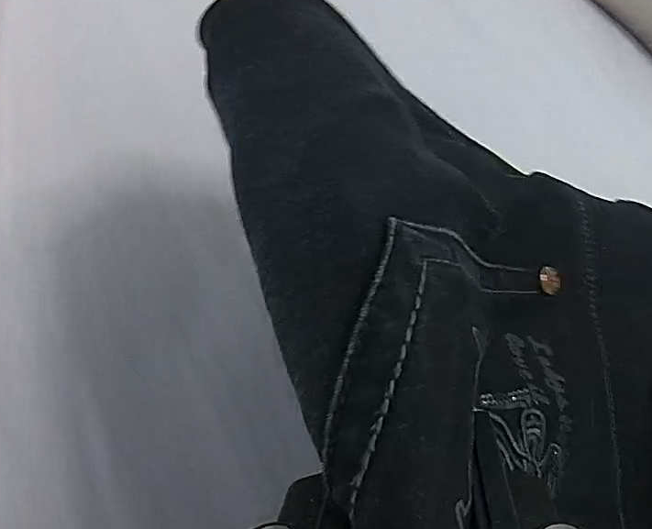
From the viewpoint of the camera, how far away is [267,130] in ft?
0.344

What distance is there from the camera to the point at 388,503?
0.260ft

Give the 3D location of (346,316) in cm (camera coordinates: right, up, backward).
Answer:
(0.3, -0.8, -9.0)

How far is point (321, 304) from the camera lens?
0.300 ft

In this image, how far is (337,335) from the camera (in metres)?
0.089

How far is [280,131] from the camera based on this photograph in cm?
10.4

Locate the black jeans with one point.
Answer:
[434, 263]

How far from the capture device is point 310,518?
0.081 metres

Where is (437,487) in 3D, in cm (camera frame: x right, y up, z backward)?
(1.6, -3.4, -8.1)

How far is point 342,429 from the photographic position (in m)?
0.083

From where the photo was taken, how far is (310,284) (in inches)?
3.66
